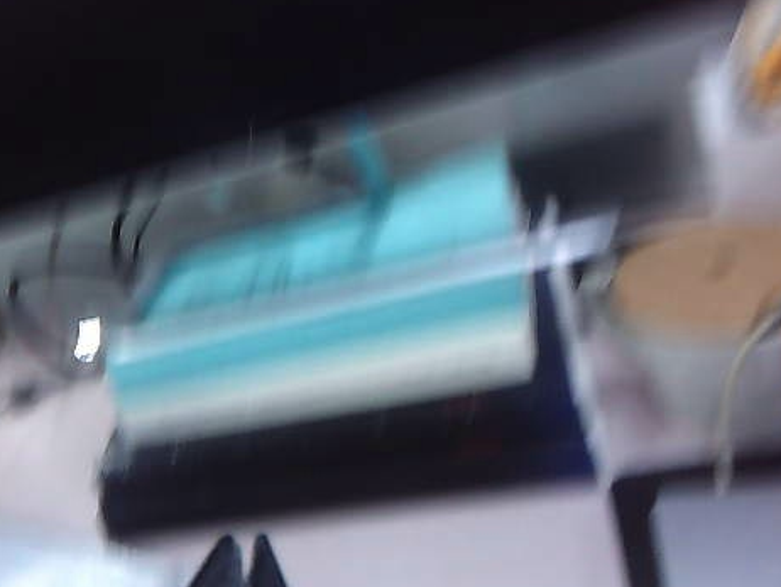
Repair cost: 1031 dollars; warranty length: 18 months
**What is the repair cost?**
1031 dollars

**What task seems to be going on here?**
Moving a gripper around a cluttered work surface

**How far should I advance the hand so its fingertips are level with the spot near [332, 334]?**
28.0 cm

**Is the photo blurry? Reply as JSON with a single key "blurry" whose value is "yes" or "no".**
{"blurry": "yes"}

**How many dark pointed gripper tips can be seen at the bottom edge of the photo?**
There are two dark pointed tips at the bottom edge.

**Could you work out how far sideways the hand needs to shift to line up with the spot near [332, 334]?**
Right 0.9 cm

